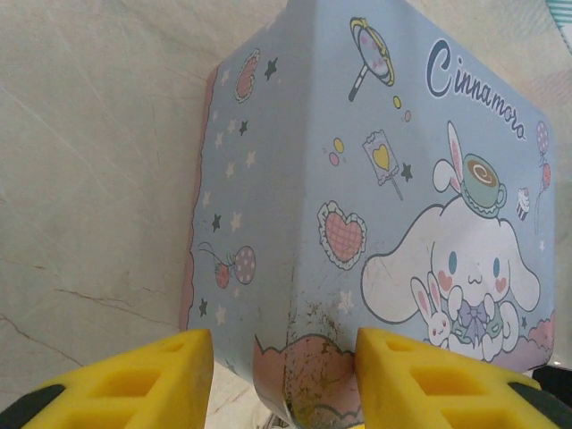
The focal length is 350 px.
Quick one: depth of the spot at pixel 114,62?
13 centimeters.
Give me the depth of the spot at pixel 250,15.
Maybe 17 centimeters.
which of the spot at pixel 546,291 and the spot at pixel 209,147 does the camera see from farther away
The spot at pixel 546,291 is deeper.
